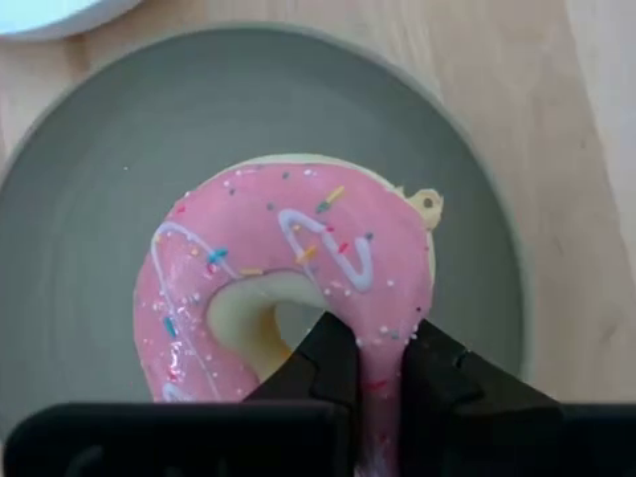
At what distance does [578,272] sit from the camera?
0.136 meters

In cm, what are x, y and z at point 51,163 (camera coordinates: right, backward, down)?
(-10.5, -16.9, -2.9)

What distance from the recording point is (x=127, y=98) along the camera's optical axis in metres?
0.171

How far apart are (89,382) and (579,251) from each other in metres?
0.185

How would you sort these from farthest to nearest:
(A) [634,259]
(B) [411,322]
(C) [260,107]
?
(C) [260,107], (A) [634,259], (B) [411,322]

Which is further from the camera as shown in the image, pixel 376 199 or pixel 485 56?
pixel 485 56

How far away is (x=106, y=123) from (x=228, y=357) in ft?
0.396

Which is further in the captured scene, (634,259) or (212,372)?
(634,259)

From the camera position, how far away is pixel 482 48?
14.6 cm

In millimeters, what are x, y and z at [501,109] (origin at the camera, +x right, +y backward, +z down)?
(62, -143, -44)

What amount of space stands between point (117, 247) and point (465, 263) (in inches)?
5.18

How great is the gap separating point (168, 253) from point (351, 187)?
0.140 feet

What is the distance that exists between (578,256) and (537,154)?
36 mm

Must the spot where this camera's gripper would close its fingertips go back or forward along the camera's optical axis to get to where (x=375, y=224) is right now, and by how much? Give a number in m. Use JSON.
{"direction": "back", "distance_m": 0.027}

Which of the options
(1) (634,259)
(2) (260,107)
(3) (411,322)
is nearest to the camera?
(3) (411,322)

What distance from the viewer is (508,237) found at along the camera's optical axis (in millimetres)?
137

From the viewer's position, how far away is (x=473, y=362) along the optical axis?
0.068 m

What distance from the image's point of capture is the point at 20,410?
0.165m

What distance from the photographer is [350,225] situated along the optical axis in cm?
8.2

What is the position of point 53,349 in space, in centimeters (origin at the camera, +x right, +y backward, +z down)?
(-10.5, -17.1, 4.4)

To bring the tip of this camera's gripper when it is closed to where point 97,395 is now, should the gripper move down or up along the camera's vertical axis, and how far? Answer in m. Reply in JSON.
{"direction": "down", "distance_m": 0.042}

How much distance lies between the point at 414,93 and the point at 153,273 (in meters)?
0.106

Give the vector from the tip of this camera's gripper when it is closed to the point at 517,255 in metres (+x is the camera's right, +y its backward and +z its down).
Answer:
(0.051, -0.027, -0.014)

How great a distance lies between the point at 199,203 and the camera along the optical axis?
0.305ft

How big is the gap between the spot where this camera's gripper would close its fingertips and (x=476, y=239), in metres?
0.054

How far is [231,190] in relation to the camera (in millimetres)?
90

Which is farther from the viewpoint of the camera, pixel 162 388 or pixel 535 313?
pixel 535 313
